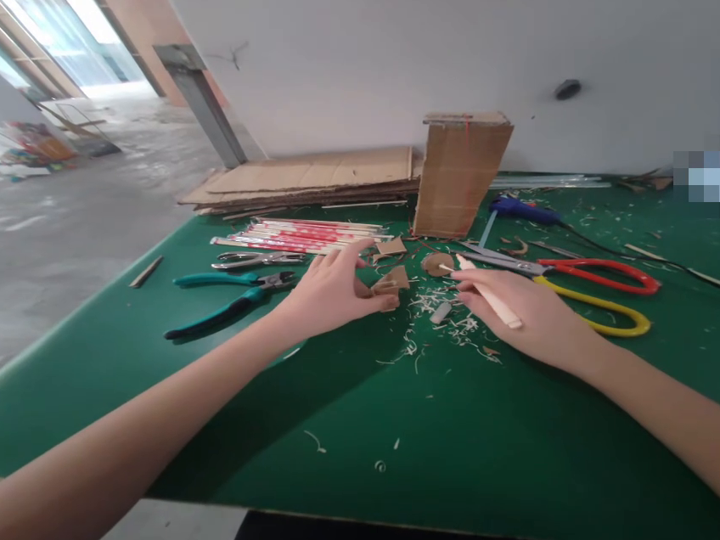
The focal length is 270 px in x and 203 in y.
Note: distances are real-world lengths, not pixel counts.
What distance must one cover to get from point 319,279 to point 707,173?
751 mm

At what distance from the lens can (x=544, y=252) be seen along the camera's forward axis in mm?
361

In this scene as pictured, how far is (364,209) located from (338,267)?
1.834ft

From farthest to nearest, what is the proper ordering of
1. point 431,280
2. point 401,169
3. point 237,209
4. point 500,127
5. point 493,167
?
point 237,209 > point 401,169 > point 431,280 > point 493,167 > point 500,127

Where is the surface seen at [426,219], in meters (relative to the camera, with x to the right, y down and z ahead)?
(0.098, -0.097, 0.378)

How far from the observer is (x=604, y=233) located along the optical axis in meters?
0.381

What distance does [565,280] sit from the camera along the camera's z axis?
313 mm

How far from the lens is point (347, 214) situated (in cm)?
79.1

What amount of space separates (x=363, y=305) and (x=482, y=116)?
0.297 meters

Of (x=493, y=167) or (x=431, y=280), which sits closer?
(x=493, y=167)

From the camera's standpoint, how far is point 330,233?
430 millimetres

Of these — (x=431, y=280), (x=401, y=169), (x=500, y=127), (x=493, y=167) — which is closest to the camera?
(x=500, y=127)

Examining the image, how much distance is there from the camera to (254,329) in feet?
0.755

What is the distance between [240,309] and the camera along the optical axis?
1.054 feet

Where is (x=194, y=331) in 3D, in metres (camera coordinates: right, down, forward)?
(-0.176, 0.086, 0.307)

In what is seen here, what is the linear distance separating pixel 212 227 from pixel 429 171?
38.5cm

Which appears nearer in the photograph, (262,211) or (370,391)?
(370,391)

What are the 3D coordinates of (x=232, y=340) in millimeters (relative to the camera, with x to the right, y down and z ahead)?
(-101, 74, 226)

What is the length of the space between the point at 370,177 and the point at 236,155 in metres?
0.328

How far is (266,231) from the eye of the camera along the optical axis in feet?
1.466

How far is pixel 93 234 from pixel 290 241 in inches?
84.02

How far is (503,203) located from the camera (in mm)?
427
